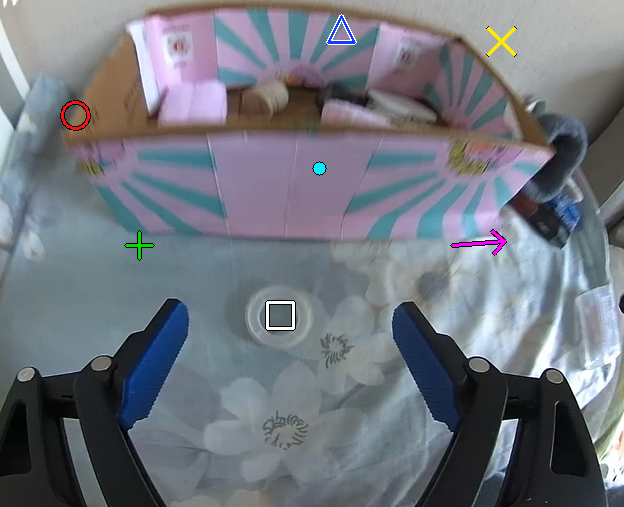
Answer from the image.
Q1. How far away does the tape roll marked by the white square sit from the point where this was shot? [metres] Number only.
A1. 0.194

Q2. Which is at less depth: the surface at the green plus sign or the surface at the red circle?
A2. surface at the red circle

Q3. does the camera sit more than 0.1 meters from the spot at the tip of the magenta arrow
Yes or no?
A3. yes

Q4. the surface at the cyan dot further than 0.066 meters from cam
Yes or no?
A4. yes

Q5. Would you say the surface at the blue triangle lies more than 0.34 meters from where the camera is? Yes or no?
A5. no

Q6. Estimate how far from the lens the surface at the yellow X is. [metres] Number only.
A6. 0.234

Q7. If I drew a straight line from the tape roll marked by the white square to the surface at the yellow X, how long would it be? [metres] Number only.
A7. 0.389

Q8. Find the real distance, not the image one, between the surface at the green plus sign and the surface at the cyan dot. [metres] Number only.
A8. 0.147

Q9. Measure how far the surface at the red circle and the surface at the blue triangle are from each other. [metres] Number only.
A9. 0.232

